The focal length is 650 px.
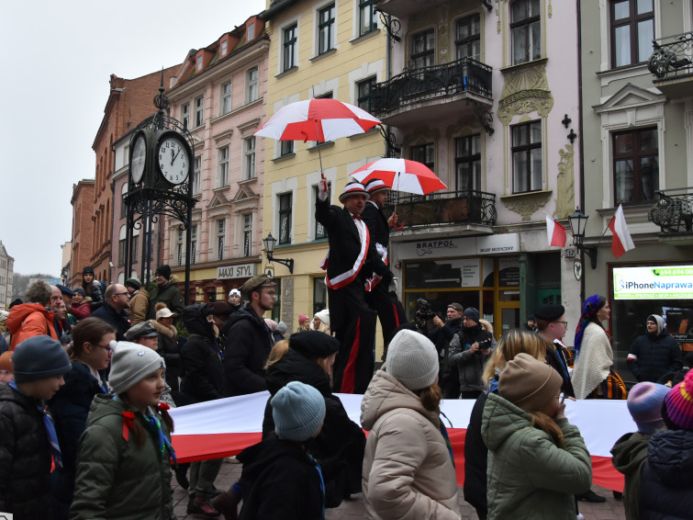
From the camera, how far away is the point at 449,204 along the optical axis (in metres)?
20.4

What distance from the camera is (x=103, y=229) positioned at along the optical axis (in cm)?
4820

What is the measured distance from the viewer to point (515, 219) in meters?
19.4

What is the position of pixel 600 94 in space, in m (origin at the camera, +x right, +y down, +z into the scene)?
(6.96, -4.54, 17.76)

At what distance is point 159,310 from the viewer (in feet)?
24.9

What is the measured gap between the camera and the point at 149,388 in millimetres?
3237

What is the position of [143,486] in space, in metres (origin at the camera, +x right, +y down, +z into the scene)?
(-0.94, 1.05, 3.06)

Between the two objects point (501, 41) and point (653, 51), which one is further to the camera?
point (501, 41)

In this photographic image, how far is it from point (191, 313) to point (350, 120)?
3114 millimetres

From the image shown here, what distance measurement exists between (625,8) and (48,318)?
55.9 feet

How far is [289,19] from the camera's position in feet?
94.7

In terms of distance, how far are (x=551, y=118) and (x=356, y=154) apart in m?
8.25

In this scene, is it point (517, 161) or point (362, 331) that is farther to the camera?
point (517, 161)

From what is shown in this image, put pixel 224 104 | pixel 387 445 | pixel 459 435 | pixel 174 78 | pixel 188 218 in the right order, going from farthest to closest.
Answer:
1. pixel 174 78
2. pixel 224 104
3. pixel 188 218
4. pixel 459 435
5. pixel 387 445

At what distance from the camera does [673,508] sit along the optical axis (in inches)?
102

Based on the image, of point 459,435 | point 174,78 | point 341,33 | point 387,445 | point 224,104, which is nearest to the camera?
point 387,445

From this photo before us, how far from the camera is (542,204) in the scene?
1879cm

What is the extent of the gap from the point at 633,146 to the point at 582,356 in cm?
1216

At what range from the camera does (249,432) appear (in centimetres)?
543

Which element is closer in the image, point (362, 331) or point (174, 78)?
point (362, 331)

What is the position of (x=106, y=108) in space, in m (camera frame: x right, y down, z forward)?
(-17.65, -11.14, 48.16)

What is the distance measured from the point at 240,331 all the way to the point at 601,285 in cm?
1397

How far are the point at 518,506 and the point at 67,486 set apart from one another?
98.9 inches
